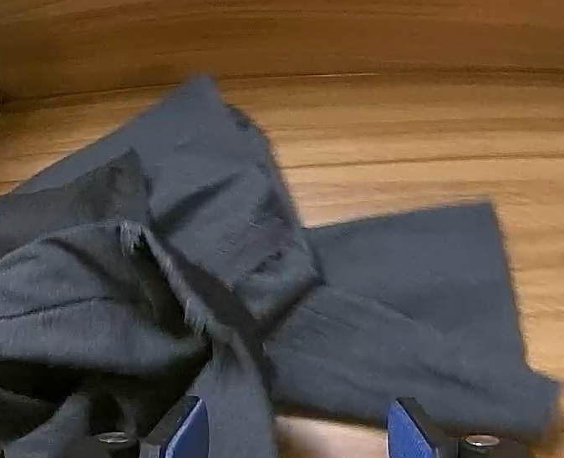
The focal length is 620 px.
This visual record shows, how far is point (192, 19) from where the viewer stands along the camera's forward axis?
0.438 m

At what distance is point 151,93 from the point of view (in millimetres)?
458

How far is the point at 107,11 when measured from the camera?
16.67 inches

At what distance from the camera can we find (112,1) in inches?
16.50
